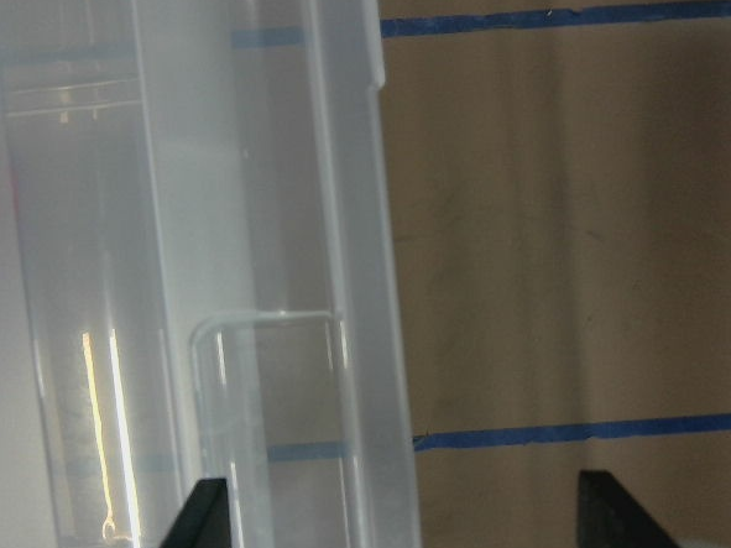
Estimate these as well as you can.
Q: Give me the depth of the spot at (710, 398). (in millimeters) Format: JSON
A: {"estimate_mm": 342}
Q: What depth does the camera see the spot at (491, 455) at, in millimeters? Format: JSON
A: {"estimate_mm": 341}
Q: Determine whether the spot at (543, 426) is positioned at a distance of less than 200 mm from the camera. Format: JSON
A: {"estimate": false}
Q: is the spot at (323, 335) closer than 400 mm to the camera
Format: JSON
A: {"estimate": true}
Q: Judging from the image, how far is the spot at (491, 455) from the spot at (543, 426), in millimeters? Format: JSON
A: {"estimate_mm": 35}
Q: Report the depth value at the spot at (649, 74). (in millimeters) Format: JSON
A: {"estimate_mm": 334}
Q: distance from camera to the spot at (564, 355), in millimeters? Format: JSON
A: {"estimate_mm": 339}
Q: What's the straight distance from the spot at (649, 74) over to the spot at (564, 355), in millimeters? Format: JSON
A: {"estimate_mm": 169}
